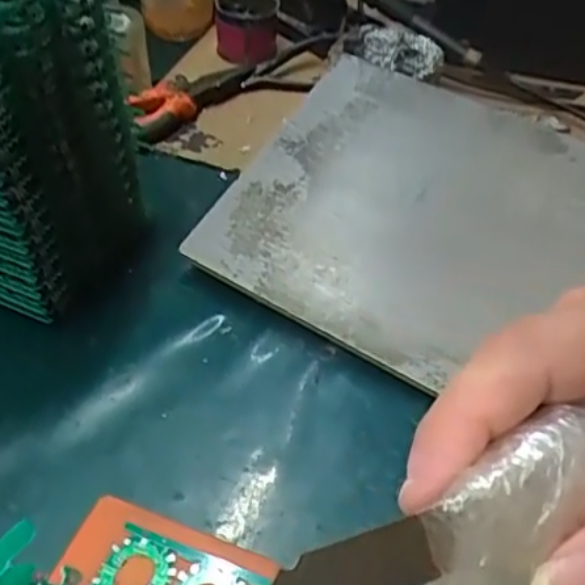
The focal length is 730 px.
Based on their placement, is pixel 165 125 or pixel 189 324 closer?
pixel 189 324

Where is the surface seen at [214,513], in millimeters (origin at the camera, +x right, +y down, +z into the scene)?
(-38, 108, 351)

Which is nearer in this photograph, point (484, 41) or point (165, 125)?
point (165, 125)

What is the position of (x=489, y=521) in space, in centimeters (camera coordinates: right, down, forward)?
(3.9, 4.5, 14.4)

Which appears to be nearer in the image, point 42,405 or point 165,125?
point 42,405

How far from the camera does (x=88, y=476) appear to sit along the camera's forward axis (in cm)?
36.4

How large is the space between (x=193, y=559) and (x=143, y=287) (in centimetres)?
19.5

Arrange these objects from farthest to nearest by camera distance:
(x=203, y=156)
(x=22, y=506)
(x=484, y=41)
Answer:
(x=484, y=41) > (x=203, y=156) > (x=22, y=506)

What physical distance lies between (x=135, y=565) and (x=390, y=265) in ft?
0.71

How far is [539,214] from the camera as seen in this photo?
1.456 feet

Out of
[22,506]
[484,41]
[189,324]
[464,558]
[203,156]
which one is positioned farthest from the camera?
[484,41]

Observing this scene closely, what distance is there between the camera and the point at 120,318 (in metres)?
0.44

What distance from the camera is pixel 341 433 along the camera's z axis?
0.39 m

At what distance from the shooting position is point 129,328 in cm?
43.4

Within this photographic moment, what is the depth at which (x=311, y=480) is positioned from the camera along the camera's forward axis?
0.37 metres

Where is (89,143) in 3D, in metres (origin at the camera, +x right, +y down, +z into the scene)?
(-0.114, -0.084, 0.408)

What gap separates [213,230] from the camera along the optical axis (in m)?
0.46

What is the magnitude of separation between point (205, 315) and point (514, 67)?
1.175 feet

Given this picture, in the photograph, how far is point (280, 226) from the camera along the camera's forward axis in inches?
17.86

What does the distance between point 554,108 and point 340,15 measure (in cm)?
20.4

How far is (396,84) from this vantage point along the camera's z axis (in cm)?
50.1

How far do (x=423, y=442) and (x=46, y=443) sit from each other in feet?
0.89

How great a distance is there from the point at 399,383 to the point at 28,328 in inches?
8.65
